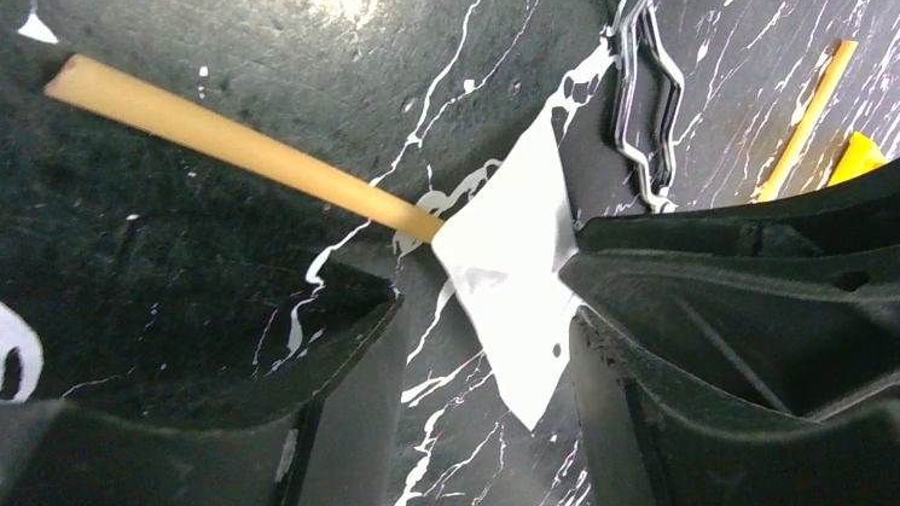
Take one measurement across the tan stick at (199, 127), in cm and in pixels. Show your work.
True size ≈ 8.6 cm
Endpoints: (58, 73), (444, 222)
Size in pixels = √((444 - 58)² + (222 - 73)²) = 414 px
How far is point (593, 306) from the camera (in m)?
0.173
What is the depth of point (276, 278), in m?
0.121
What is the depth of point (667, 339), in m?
0.165
